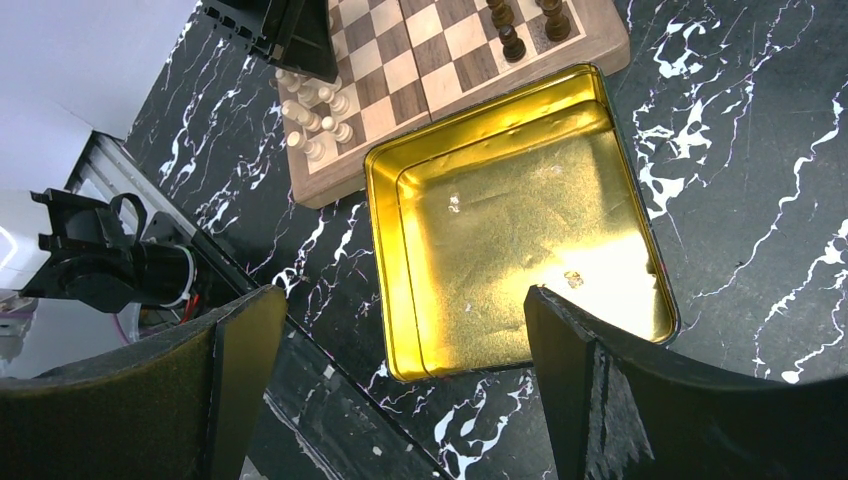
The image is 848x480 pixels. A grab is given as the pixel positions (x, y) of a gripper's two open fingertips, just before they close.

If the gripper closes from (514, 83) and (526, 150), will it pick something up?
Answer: Yes

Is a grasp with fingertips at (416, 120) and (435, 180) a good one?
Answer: Yes

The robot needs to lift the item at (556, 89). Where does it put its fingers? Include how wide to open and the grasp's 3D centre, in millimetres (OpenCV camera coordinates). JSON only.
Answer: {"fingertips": [[360, 179], [422, 197]], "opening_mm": 62, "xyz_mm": [-27, -44, 340]}

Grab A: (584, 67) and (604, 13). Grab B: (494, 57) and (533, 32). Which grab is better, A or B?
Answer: B

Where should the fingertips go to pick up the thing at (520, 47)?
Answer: [[506, 22], [519, 75]]

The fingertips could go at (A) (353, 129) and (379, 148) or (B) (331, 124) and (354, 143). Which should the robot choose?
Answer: B

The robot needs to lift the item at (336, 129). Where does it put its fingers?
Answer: [[327, 146], [357, 121]]

